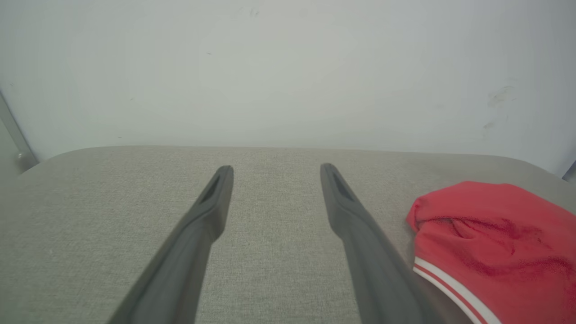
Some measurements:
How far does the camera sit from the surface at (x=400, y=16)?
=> The camera is 51.8 cm from the surface at (x=400, y=16).
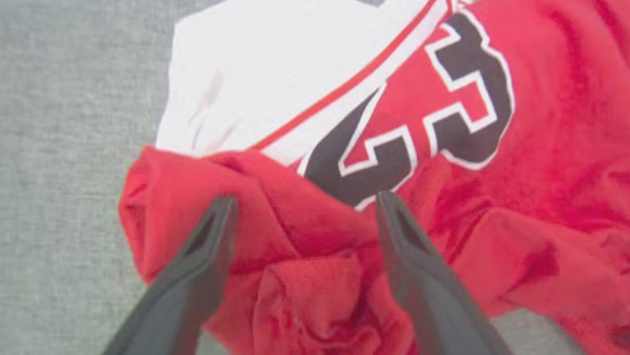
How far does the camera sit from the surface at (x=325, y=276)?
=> The camera is 11.9 cm from the surface at (x=325, y=276).
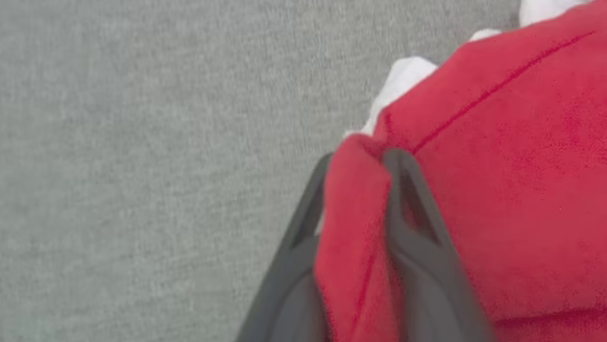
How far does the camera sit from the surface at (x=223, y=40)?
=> The camera is 20.3 cm from the surface at (x=223, y=40).
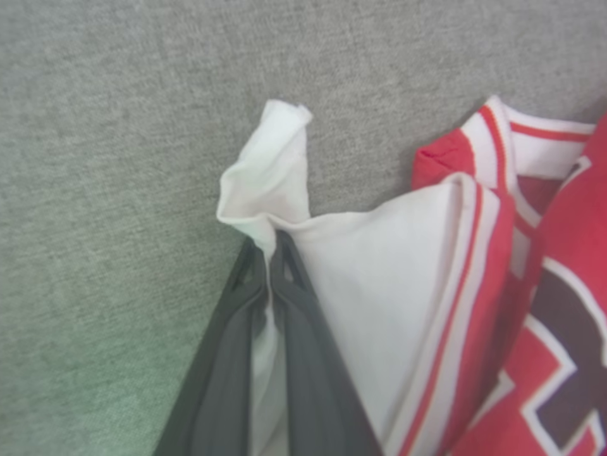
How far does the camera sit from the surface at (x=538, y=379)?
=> The camera is 7.2 cm from the surface at (x=538, y=379).
